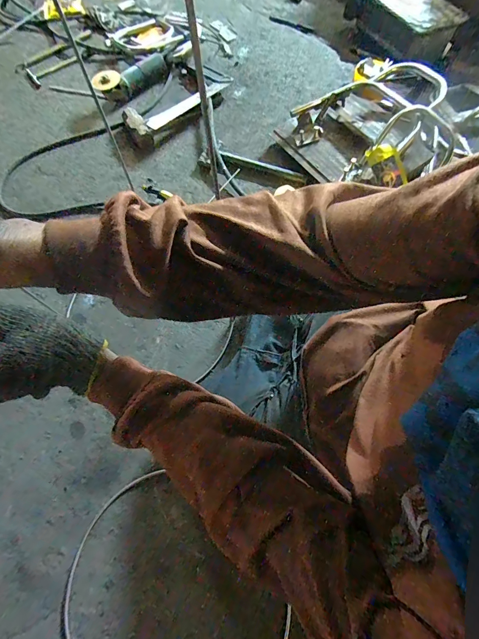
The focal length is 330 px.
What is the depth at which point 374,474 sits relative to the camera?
1.005ft

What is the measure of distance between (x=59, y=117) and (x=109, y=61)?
0.950 feet

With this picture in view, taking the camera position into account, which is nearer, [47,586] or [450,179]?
[450,179]

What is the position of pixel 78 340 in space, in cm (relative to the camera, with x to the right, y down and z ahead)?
(-15.1, 1.9, 30.5)

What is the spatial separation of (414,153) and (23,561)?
4.323 ft

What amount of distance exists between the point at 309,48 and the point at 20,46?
3.487ft

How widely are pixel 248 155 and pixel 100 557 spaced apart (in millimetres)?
1083

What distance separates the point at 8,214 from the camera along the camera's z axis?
3.070 ft

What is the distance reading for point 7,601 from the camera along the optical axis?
62.5 centimetres

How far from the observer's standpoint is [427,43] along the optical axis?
1.214 metres

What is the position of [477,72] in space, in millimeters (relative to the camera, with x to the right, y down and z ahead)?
(842, -873, 1148)

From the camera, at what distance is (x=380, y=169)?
0.806 meters

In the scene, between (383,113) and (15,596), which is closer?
(15,596)

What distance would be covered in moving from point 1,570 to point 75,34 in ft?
5.482

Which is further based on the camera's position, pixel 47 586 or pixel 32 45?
pixel 32 45

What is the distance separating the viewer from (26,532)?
66.5cm

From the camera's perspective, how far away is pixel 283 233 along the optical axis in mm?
238

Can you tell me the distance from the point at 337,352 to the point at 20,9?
1.822 metres

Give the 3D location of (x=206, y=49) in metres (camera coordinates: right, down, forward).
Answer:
(-0.116, -0.953, 1.148)

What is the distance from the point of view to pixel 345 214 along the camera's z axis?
0.232 meters

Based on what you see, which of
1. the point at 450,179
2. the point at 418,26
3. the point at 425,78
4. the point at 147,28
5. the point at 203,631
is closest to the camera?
the point at 450,179

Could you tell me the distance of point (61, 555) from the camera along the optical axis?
651mm

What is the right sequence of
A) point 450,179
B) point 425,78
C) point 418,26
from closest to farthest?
point 450,179 < point 425,78 < point 418,26
